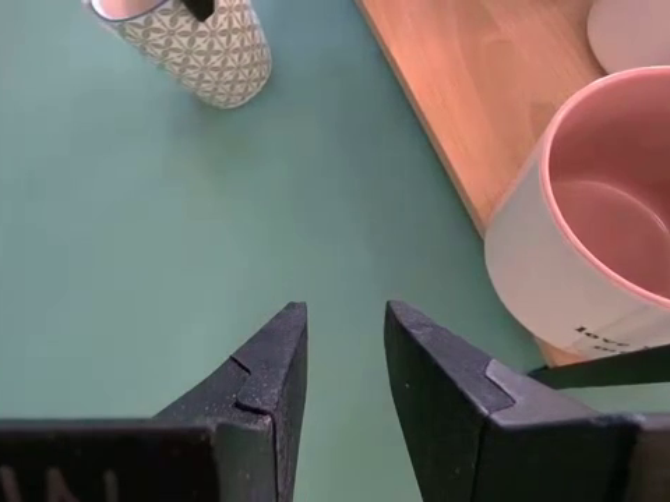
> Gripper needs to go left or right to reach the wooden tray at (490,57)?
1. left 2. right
2.
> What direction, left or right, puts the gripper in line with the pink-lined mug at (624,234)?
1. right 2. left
1.
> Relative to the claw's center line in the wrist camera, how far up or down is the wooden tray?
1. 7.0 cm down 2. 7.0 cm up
2.
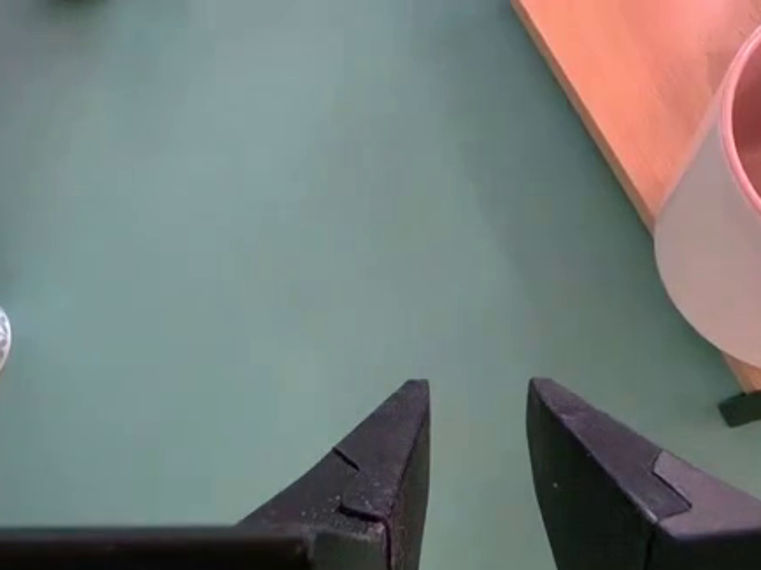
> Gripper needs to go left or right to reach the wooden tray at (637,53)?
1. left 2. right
2.
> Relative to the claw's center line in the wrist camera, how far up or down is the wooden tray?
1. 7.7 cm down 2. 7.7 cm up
2.
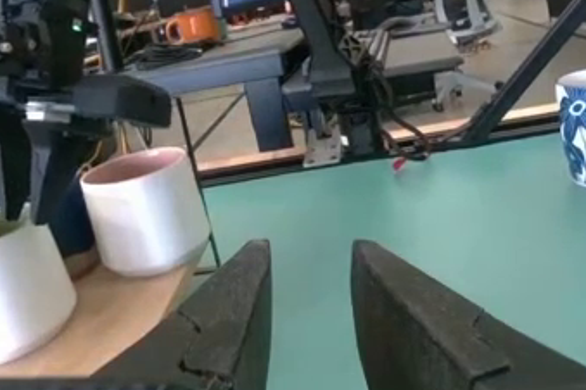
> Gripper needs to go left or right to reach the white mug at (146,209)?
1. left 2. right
1.
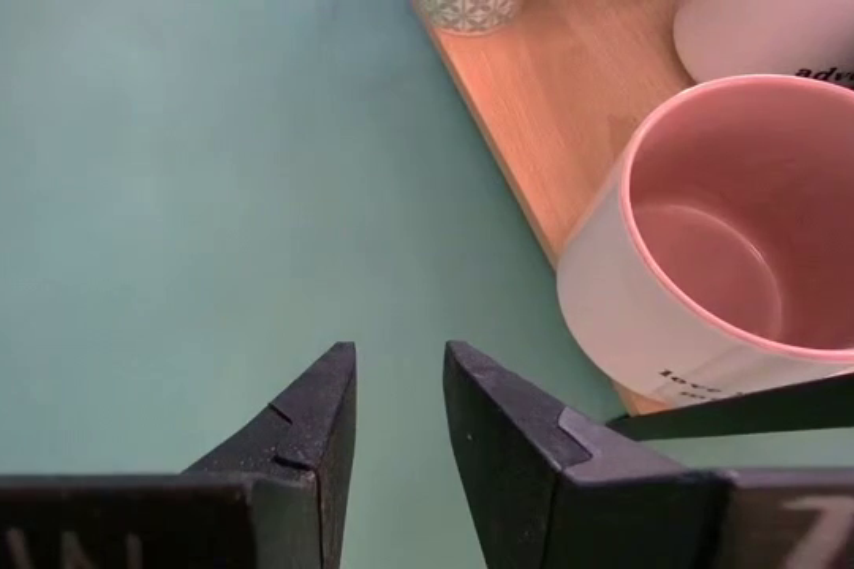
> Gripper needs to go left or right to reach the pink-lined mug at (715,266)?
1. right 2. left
1.
